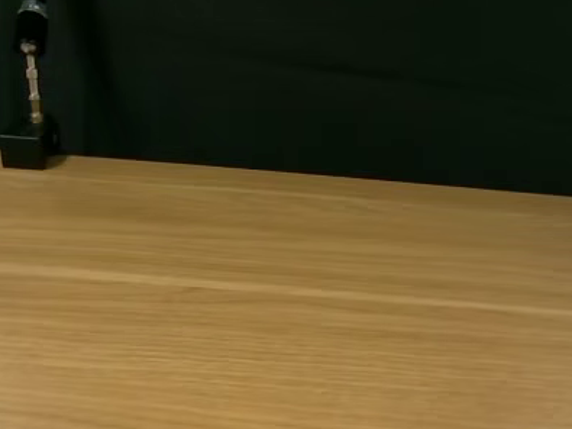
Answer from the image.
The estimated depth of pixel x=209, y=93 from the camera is 693 mm.
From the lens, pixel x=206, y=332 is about 363 mm away.
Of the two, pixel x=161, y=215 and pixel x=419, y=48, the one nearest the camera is pixel x=161, y=215.
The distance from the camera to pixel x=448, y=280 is 461 mm.
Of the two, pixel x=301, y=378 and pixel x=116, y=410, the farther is pixel x=301, y=378.
